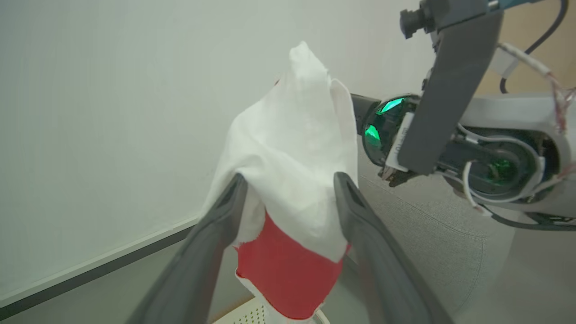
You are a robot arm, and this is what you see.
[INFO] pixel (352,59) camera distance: 82.8 centimeters
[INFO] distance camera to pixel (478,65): 11.7 centimeters
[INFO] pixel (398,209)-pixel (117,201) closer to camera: Pixel (398,209)
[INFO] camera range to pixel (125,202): 53.9 centimeters
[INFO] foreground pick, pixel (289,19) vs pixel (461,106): Pixel (461,106)
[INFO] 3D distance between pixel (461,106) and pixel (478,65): 2.3 centimeters
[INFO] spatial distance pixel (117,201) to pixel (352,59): 89.7 centimeters
